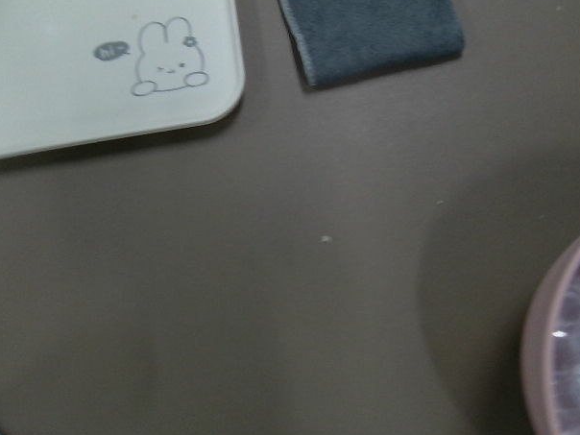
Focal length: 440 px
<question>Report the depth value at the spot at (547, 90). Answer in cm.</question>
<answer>The depth of the spot at (547, 90) is 32.9 cm.</answer>
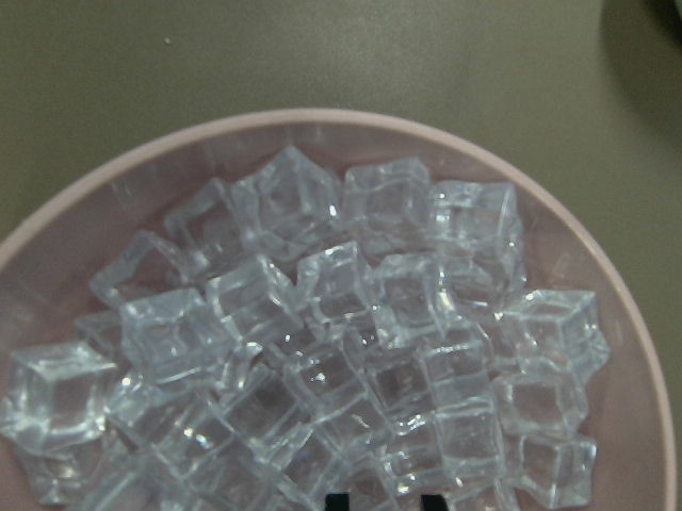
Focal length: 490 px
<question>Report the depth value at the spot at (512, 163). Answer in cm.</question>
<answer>The depth of the spot at (512, 163) is 24.5 cm.</answer>
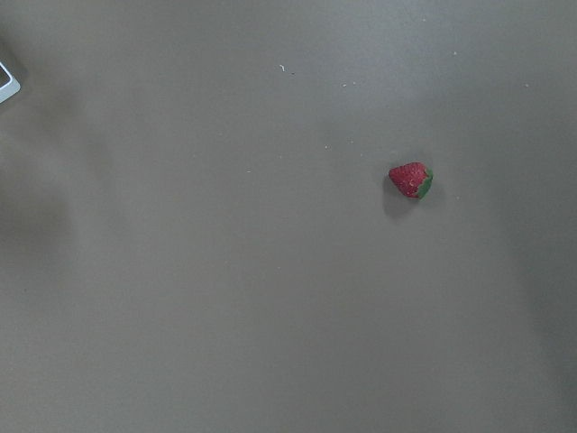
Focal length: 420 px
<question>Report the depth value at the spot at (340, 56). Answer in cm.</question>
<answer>The depth of the spot at (340, 56) is 39.6 cm.</answer>
